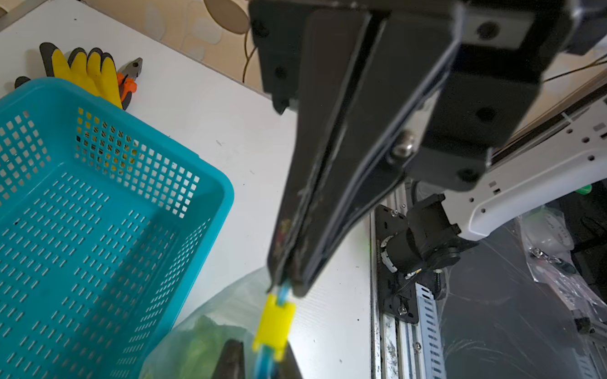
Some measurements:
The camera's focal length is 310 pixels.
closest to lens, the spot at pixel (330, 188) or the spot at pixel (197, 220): spot at pixel (330, 188)
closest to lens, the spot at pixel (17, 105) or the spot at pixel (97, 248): spot at pixel (17, 105)
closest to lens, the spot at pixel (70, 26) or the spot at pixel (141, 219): spot at pixel (141, 219)
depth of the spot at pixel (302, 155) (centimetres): 9
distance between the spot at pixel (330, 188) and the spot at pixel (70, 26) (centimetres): 64
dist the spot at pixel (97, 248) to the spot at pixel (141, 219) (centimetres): 6
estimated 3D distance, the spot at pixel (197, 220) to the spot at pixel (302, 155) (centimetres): 32
